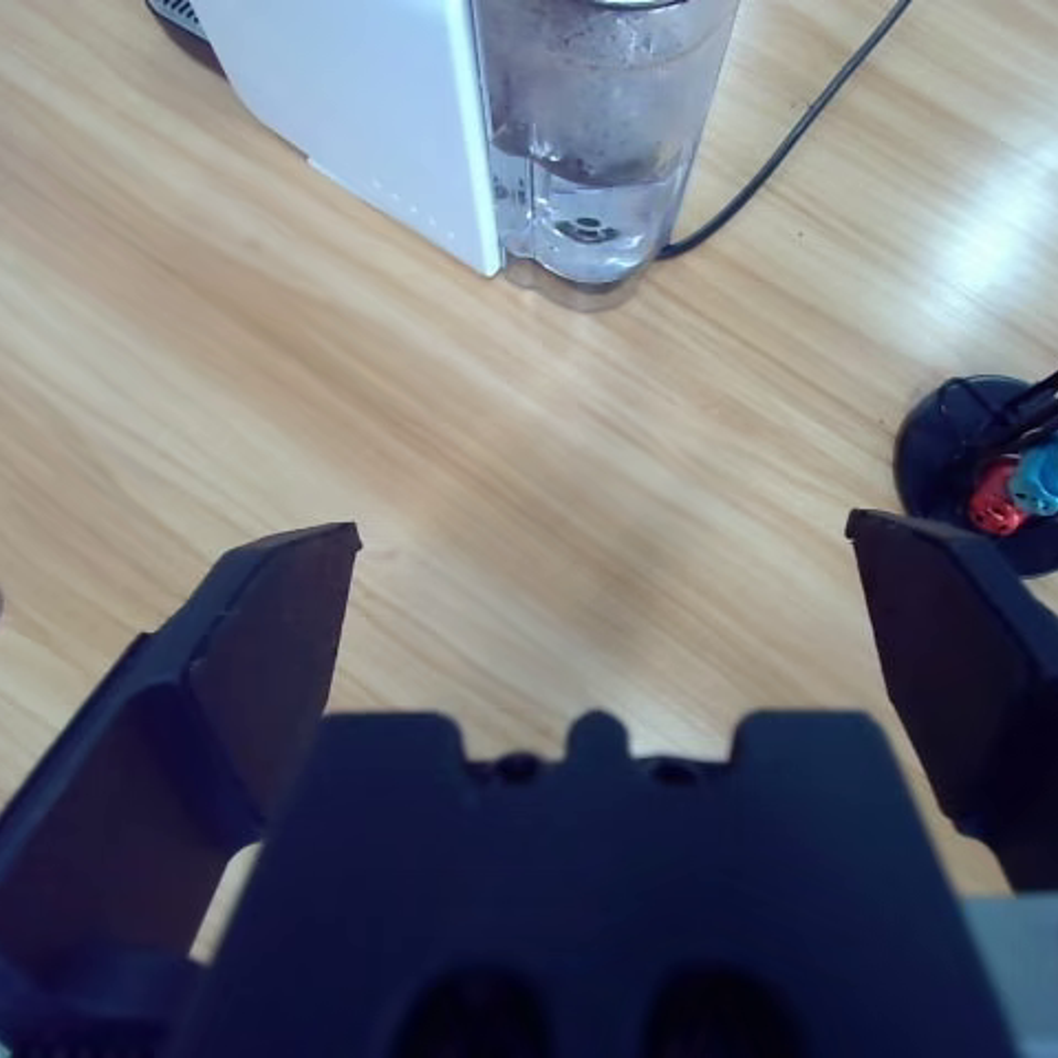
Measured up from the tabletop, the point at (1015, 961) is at 26.9 cm.
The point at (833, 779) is 26.2 cm above the tabletop.
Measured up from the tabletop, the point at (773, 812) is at 26.4 cm.
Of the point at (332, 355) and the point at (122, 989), the point at (332, 355) is lower.
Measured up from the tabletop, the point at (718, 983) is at 27.0 cm.
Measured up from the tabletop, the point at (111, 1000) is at 25.7 cm.
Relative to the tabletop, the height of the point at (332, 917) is 26.7 cm.
